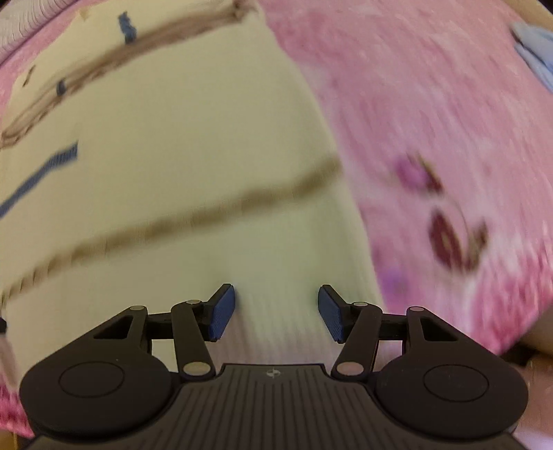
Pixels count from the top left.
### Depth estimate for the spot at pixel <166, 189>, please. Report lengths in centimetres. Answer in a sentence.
The distance between the lens and the spot at pixel <166, 189> is 17.8 centimetres.

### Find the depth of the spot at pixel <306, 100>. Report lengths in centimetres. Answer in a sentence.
In this image, the depth of the spot at pixel <306, 100> is roughly 18.7 centimetres.

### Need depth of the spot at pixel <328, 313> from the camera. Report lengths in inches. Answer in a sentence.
The spot at pixel <328, 313> has a depth from the camera of 4.5 inches.

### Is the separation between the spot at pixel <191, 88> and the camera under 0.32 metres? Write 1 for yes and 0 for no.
1

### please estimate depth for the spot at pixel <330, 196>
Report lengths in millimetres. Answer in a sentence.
Measured from the camera, the spot at pixel <330, 196> is 170 millimetres away.

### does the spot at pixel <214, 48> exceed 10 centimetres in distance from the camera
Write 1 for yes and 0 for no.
1

